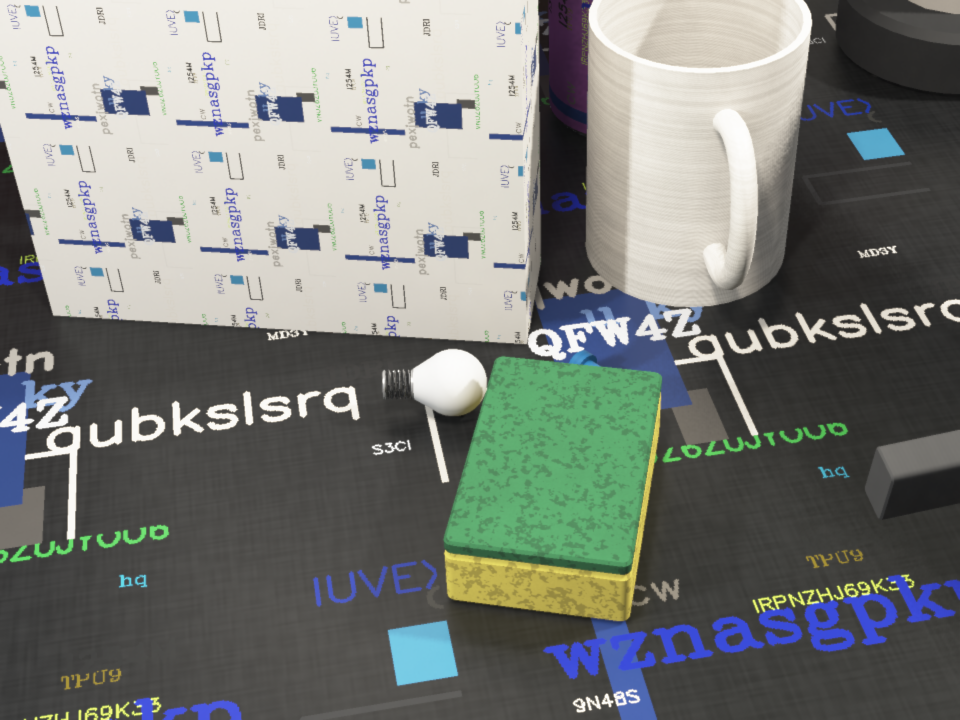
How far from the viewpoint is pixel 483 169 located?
0.58 meters

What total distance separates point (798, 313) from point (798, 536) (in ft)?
0.42

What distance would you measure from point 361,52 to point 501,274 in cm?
10.9

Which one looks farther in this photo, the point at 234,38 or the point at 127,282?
the point at 127,282

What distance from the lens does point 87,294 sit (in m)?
0.65

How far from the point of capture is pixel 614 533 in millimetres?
517

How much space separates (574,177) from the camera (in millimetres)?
730

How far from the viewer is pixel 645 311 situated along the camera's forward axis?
2.142 feet

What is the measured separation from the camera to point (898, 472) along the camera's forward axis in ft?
1.21

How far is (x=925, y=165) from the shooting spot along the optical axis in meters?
0.73

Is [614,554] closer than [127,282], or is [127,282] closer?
[614,554]

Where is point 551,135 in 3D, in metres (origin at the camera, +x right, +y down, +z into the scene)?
(0.035, -0.110, 0.758)

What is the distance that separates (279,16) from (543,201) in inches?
7.80

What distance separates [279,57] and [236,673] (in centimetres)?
22.0

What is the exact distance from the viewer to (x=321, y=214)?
0.61 m

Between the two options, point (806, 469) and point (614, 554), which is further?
point (806, 469)

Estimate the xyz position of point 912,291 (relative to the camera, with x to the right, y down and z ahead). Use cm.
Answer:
(18.3, -2.9, 65.7)

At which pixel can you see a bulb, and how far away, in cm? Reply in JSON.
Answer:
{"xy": [441, 383], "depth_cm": 59.1}

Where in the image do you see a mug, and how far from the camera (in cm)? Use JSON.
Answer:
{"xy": [691, 142], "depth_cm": 60.1}
